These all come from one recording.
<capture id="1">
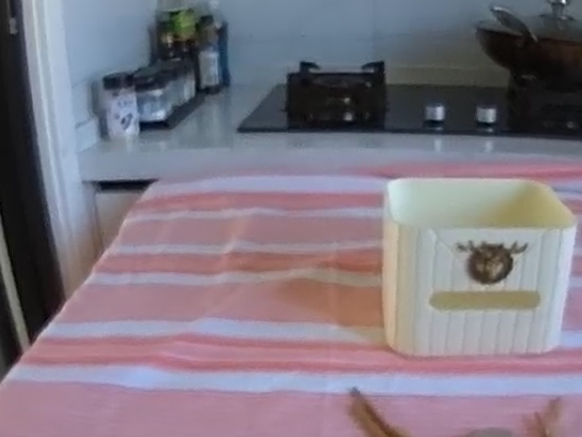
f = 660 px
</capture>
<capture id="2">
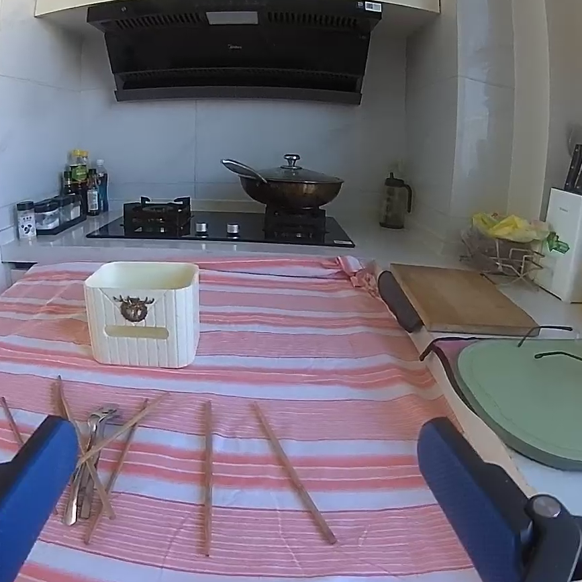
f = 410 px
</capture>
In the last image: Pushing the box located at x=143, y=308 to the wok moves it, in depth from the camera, farther
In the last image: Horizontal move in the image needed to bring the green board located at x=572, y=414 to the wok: left.
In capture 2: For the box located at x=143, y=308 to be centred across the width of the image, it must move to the right.
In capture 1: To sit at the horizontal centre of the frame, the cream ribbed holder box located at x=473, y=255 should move left.
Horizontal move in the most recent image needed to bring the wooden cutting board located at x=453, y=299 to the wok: left.
